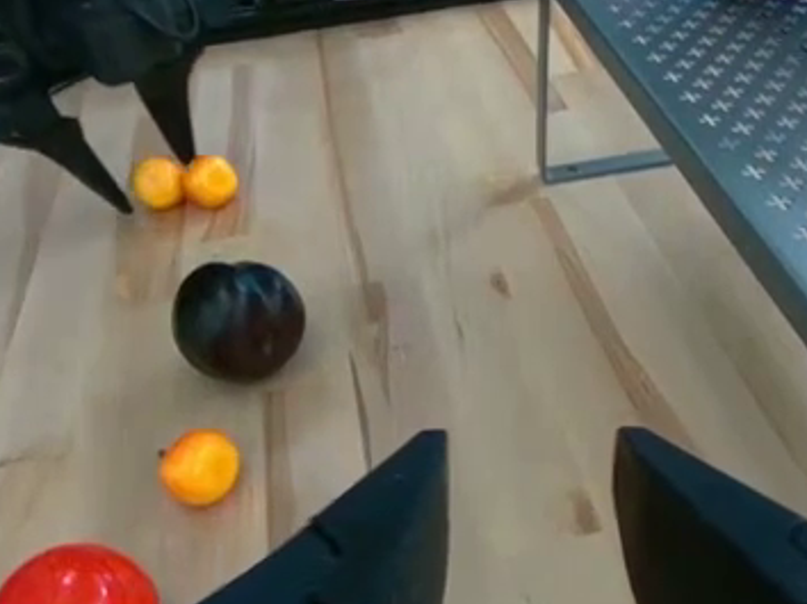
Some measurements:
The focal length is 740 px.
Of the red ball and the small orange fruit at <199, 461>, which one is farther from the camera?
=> the small orange fruit
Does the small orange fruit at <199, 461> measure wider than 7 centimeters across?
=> no
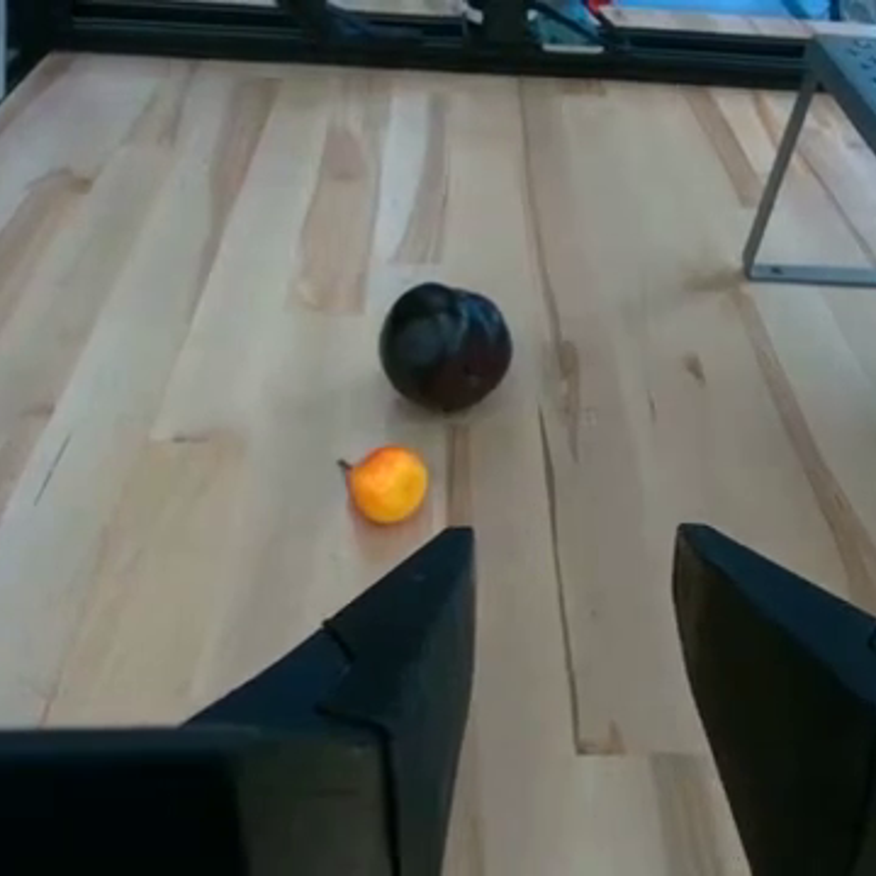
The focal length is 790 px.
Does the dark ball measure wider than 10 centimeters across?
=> no
